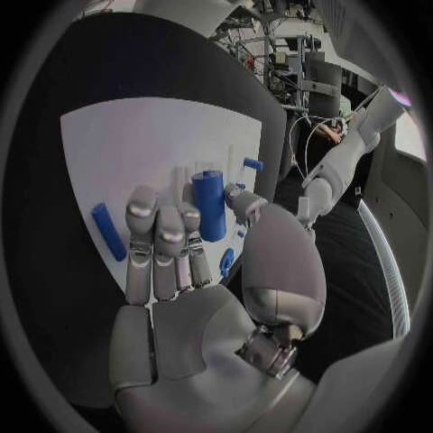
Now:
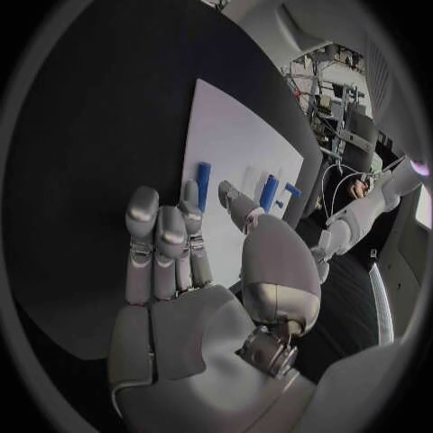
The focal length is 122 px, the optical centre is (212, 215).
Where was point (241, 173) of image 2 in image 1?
[169, 180]
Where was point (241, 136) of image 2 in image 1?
[151, 137]
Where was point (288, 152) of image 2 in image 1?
[237, 123]
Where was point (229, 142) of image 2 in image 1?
[134, 154]
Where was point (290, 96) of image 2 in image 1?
[222, 55]
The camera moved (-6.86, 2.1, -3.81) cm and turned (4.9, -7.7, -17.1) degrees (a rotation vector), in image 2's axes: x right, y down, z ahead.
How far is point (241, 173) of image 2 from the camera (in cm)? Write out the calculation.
Match in image 1: (169, 180)
Lens distortion: too large to triangulate
Estimated depth: about 18.7 cm
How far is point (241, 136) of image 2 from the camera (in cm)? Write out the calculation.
Match in image 1: (151, 137)
Lens distortion: too large to triangulate
Estimated depth: about 15.7 cm
